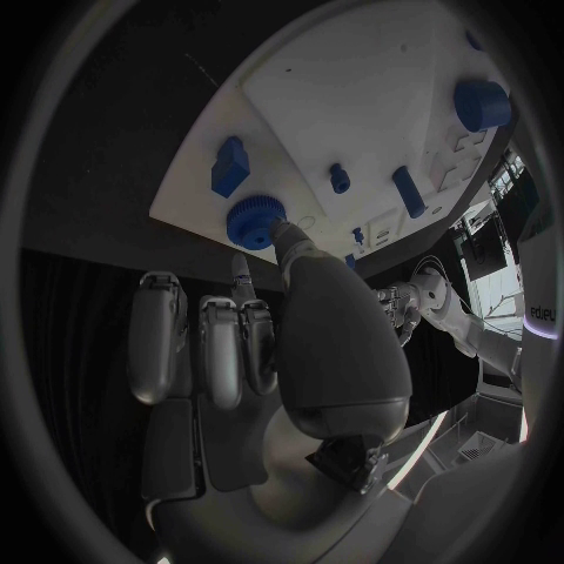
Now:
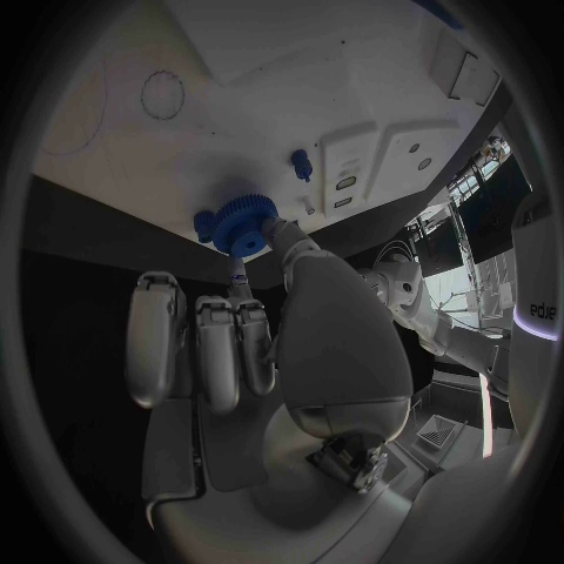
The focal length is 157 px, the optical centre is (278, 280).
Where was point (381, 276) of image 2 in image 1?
[412, 287]
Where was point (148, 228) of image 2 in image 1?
[270, 265]
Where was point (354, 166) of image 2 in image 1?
[386, 227]
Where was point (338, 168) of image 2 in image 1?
[378, 230]
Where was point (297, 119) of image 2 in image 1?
[357, 219]
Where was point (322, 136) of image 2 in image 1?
[368, 220]
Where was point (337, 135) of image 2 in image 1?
[376, 219]
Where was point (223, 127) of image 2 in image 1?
[325, 228]
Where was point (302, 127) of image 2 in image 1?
[359, 220]
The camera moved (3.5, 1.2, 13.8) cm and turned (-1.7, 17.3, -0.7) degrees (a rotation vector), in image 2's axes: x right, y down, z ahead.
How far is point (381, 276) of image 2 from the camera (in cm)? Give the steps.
Match in image 1: (412, 287)
Lens distortion: too large to triangulate
Depth by eye ≈ 25.2 cm
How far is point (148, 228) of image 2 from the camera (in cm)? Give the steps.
Match in image 1: (270, 265)
Lens distortion: too large to triangulate
Depth by eye ≈ 12.3 cm
